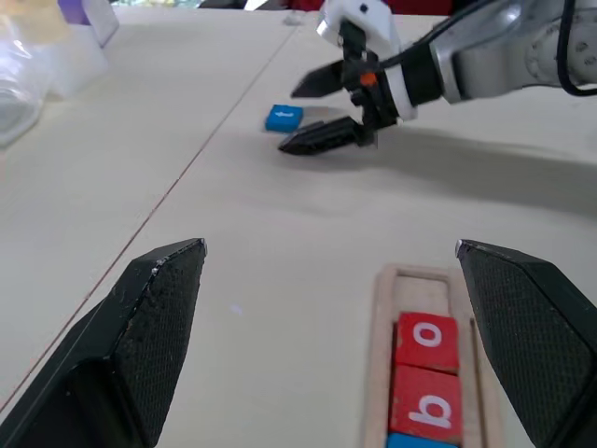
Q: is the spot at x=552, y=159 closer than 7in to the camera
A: no
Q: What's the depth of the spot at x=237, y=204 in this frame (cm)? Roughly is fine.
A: ~28cm
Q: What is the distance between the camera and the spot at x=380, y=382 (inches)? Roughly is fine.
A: ~7in
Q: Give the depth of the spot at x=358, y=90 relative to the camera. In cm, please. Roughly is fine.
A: ~29cm
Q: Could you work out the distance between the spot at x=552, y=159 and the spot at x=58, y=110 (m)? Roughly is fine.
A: ~0.48m
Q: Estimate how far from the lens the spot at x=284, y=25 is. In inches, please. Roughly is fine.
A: ~21in
